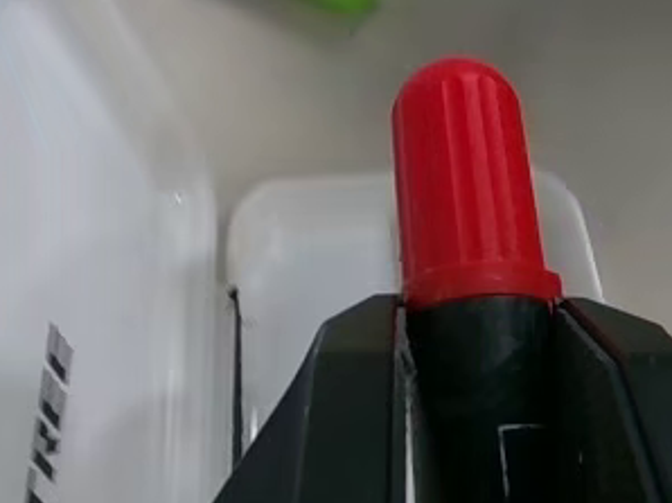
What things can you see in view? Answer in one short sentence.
I can see a black marker-like object with a red cap between my dark gripper fingers, pale plastic containers, a greyish surface and a blurry bit of green at the top.

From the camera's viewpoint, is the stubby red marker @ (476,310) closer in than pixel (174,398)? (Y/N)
Y

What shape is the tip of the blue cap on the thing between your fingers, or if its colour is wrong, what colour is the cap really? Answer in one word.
Red.

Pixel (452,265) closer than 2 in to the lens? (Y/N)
N

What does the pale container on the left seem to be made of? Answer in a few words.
Translucent white plastic.

